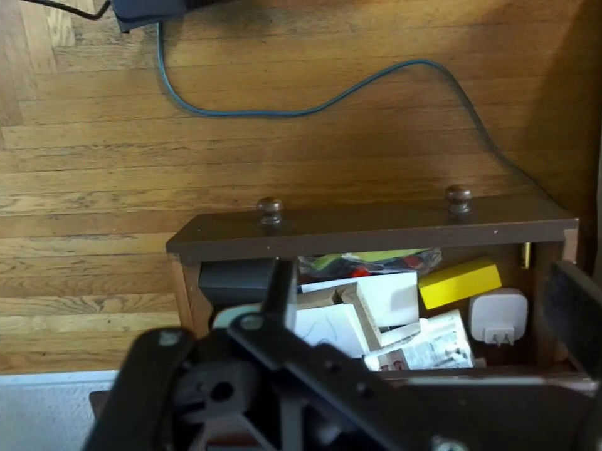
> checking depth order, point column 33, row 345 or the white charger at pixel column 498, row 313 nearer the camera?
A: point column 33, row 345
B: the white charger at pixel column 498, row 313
B: the white charger at pixel column 498, row 313
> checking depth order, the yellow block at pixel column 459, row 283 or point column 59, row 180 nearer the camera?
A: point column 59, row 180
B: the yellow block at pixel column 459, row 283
B: the yellow block at pixel column 459, row 283
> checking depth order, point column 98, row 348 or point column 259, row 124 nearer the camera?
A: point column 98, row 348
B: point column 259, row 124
B: point column 259, row 124
